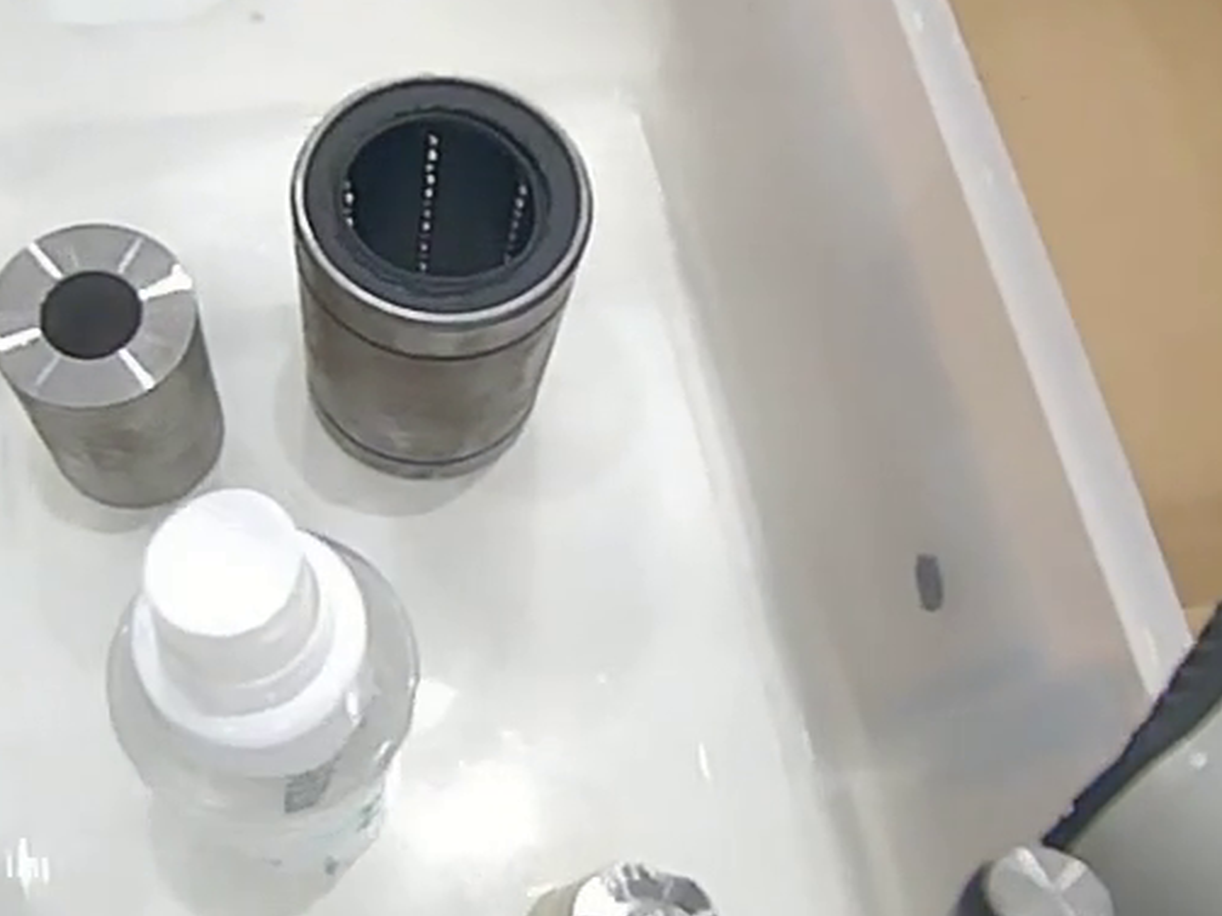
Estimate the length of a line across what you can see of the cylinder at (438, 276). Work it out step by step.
True span ~ 4.6 cm
Opposite edges: (300, 276), (574, 276)
Apparent span = 574 - 300 = 274 px
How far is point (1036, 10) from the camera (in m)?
0.305
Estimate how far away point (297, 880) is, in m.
0.227
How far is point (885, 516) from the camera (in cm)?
20.8
